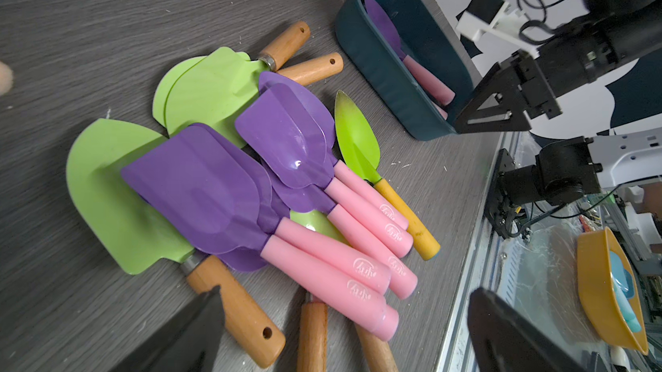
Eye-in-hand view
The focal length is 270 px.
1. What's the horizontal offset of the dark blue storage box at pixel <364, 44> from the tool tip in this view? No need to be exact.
30 millimeters to the right
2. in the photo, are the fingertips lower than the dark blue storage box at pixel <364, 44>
yes
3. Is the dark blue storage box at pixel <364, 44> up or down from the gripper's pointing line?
up
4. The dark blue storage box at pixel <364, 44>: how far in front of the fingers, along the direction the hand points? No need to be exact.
roughly 298 millimeters
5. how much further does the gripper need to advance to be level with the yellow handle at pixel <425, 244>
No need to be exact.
roughly 162 millimeters
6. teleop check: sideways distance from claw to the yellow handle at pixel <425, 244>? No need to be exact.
95 millimeters to the right
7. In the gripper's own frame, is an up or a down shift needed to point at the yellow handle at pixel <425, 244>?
down
